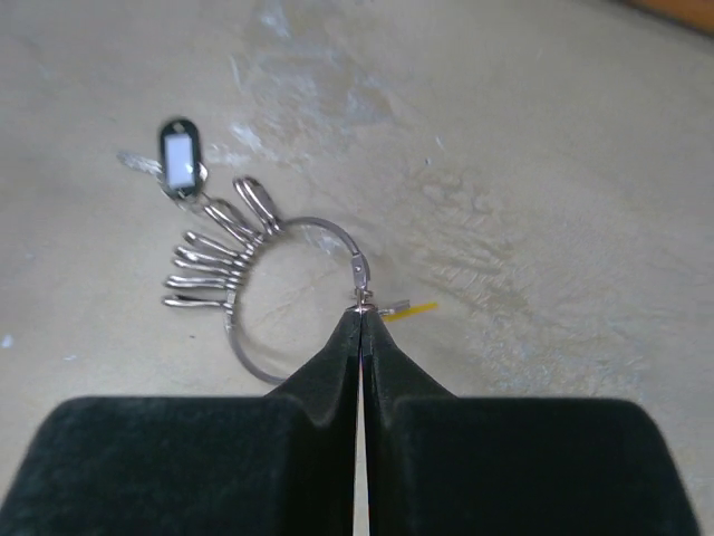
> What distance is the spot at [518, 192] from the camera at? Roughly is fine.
~24 cm
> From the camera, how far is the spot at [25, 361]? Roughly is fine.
~24 cm
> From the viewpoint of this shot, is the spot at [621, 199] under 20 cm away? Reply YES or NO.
NO
